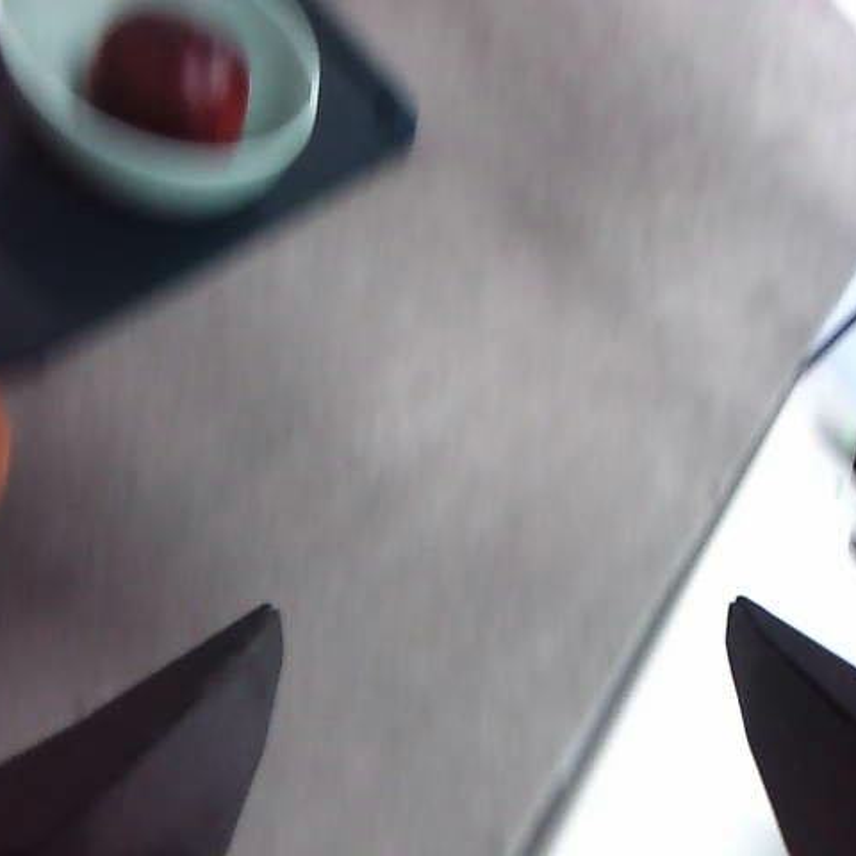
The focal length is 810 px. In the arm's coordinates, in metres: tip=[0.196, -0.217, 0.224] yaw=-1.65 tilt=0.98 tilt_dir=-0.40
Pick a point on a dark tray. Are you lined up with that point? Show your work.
Dark tray: at (32, 259)
Where the gripper would land if lowered straight down: (262, 802)
Gap right in the image ~ -0.121 m
Gap up in the image ~ 0.188 m
Image right, in the arm's axes = (cos(yaw), sin(yaw)) = (cos(-1.65), sin(-1.65)) = (-0.079, -0.997)
Image up, in the arm's axes = (-sin(yaw), cos(yaw)) = (0.997, -0.079)
Move = gap right * image right + gap up * image up = -0.121 * (-0.079, -0.997) + 0.188 * (0.997, -0.079) = (0.197, 0.106) m
Goal = tip + move = (0.196, -0.217) + (0.197, 0.106) = (0.393, -0.111) m
Length of the move = sqrt(0.197**2 + 0.106**2) = 0.224 m
Lined up (within 0.02 m)? 0.224 >= 0.02, so no
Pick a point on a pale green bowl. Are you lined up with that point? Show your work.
Pale green bowl: at (49, 40)
Where the gripper would land if lowered straight down: (262, 802)
Gap right in the image ~ -0.137 m
Gap up in the image ~ 0.274 m
Image right, in the arm's axes = (cos(yaw), sin(yaw)) = (cos(-1.65), sin(-1.65)) = (-0.079, -0.997)
Image up, in the arm's axes = (-sin(yaw), cos(yaw)) = (0.997, -0.079)
Move = gap right * image right + gap up * image up = -0.137 * (-0.079, -0.997) + 0.274 * (0.997, -0.079) = (0.284, 0.115) m
Goal = tip + move = (0.196, -0.217) + (0.284, 0.115) = (0.480, -0.102) m
Length of the move = sqrt(0.284**2 + 0.115**2) = 0.306 m
Lined up (within 0.02 m)? 0.306 >= 0.02, so no
